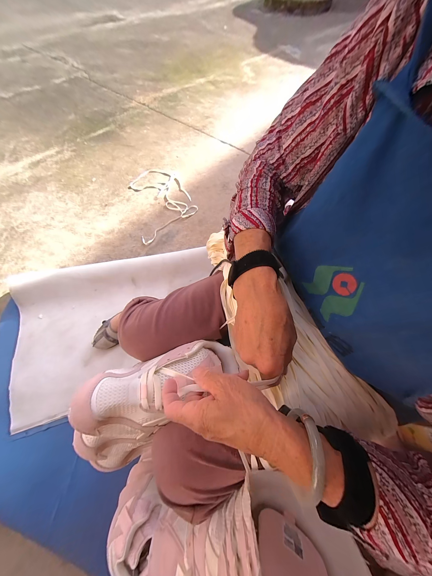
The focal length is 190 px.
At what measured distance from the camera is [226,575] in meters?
0.199

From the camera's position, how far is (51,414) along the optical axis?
23.08 inches

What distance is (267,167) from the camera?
0.814ft

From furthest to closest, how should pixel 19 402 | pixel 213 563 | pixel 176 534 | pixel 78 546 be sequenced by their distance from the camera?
pixel 19 402 → pixel 78 546 → pixel 176 534 → pixel 213 563

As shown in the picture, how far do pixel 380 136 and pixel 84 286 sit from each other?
908 millimetres

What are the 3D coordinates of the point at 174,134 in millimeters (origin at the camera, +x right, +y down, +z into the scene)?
(-322, -1191, 1479)

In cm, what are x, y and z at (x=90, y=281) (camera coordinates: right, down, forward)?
(-50.5, -2.5, 76.7)

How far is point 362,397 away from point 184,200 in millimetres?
1090

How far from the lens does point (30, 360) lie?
0.665 metres

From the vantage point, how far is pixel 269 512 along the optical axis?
244mm

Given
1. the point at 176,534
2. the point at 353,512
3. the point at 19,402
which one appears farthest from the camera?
the point at 19,402

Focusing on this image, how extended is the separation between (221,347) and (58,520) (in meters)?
0.608

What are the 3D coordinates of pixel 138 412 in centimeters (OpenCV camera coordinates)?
(-10.0, 16.0, 24.6)

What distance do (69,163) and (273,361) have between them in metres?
1.806

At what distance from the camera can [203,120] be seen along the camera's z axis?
1615 millimetres

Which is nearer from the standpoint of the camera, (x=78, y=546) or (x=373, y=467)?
(x=373, y=467)

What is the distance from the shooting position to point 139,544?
0.289 m

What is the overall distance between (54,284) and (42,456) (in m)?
0.563

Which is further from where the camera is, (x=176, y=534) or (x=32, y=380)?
(x=32, y=380)

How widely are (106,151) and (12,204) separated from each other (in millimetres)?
683

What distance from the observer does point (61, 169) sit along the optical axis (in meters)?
1.285

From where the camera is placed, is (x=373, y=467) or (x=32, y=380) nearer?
(x=373, y=467)

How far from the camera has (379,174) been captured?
0.154 metres
